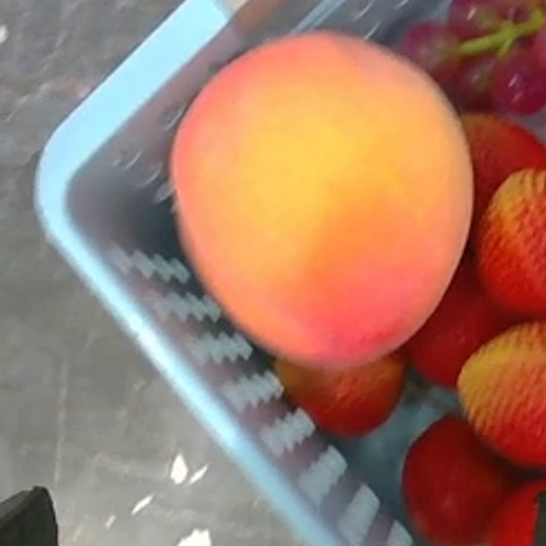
the round orange-pink toy peach at <320, 194>, width
A rough figure will do. Spell it out.
Answer: Three inches
How far off is the light-blue plastic basket at <109, 236> from whoever took this picture? A rough figure will do. Spell it out.
Answer: Nine inches
